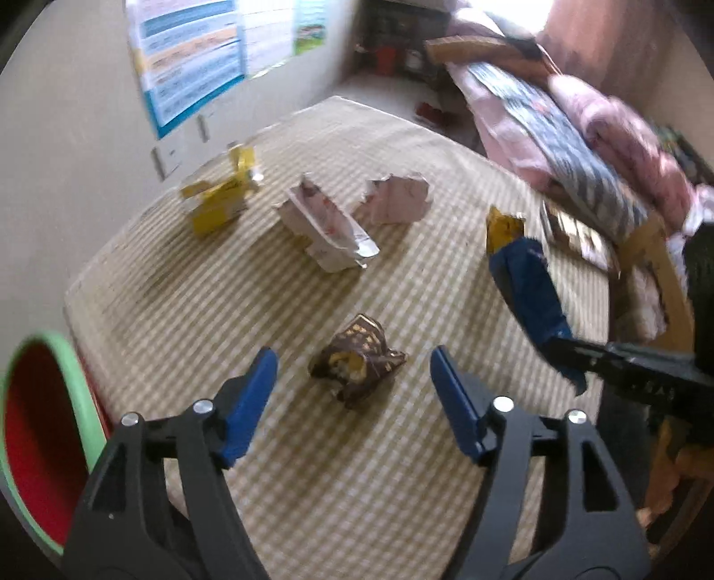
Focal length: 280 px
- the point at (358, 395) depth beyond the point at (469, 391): 0.079 m
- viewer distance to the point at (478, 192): 0.314 m
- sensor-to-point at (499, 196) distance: 0.319 m
